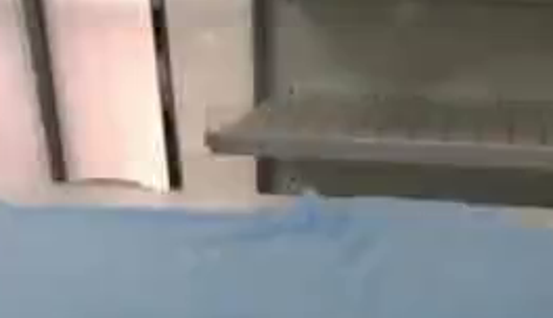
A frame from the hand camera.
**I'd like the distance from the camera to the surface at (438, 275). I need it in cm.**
49.0 cm.

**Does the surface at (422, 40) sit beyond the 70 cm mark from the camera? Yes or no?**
Yes.

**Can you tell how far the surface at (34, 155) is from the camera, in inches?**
84.9 in.

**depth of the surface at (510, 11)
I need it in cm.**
141.8 cm.

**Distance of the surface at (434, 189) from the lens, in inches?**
59.4 in.

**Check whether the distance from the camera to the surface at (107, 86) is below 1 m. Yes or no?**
No.

